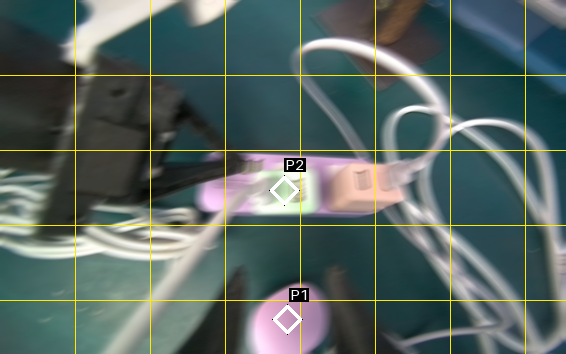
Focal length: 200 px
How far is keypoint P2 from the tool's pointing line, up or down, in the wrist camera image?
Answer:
1.8 centimeters up
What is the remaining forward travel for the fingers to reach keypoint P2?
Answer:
4.5 centimeters
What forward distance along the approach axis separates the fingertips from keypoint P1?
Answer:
2.8 centimeters
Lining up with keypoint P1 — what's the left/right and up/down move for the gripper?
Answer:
0.2 centimeters left and 8.2 centimeters down
